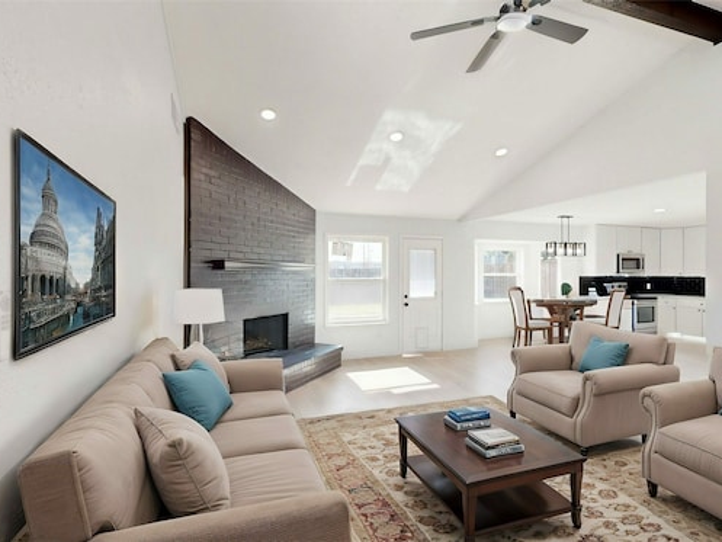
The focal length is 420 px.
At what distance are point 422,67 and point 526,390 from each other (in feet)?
9.17

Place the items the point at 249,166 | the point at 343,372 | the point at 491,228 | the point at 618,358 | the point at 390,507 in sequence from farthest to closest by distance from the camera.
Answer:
the point at 491,228 > the point at 343,372 > the point at 249,166 > the point at 618,358 > the point at 390,507

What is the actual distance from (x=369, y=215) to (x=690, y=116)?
385cm

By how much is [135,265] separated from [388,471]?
2.06m

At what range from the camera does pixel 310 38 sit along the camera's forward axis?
297 cm

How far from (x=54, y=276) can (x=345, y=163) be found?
366cm

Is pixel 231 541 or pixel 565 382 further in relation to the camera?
pixel 565 382

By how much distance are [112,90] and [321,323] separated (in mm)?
4533

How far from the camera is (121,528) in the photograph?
1.06m

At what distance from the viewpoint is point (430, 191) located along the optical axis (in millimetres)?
5636

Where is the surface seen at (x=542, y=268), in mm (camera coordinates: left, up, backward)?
(-3393, 56, -7915)

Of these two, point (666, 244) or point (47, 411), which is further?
point (666, 244)

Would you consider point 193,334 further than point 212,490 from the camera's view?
Yes

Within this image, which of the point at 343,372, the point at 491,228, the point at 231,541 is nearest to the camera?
the point at 231,541

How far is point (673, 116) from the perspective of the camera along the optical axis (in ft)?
12.3

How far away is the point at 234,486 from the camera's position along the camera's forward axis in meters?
1.64

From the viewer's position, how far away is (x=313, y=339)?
584 centimetres

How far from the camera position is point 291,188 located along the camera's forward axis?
5205 mm

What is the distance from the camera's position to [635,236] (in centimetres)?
794

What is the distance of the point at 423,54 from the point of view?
10.8 feet

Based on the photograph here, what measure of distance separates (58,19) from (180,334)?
2917 mm

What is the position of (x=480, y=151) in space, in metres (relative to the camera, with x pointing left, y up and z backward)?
(-1.36, 1.37, -4.82)

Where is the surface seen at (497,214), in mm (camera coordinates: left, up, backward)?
(-1949, 812, -6031)
